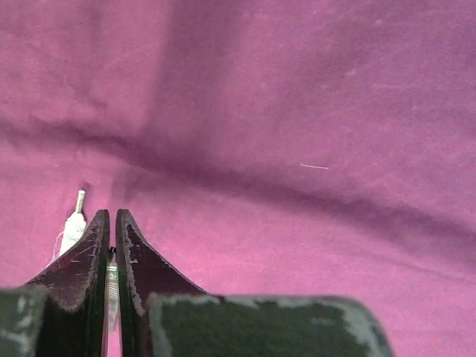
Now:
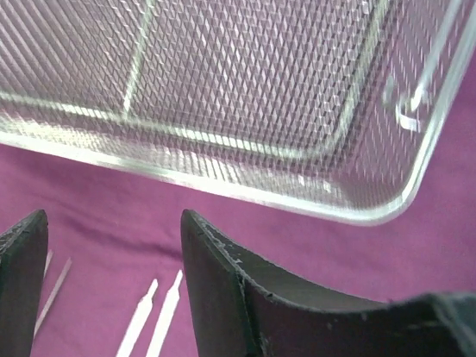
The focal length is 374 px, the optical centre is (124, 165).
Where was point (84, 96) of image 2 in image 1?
out of view
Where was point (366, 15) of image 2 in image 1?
out of view
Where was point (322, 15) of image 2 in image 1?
out of view
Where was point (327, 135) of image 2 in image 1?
out of view
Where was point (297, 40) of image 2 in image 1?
out of view
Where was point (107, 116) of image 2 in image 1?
out of view
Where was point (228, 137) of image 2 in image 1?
out of view
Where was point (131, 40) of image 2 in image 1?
out of view
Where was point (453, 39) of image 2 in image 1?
out of view
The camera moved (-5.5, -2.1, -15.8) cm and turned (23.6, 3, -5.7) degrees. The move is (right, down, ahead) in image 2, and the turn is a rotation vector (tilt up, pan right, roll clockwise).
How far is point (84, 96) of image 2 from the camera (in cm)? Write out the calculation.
In image 1: out of view, so can't triangulate
Estimated depth ~ 27.8 cm
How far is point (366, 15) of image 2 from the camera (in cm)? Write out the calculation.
In image 1: out of view, so can't triangulate
Estimated depth ~ 24.5 cm
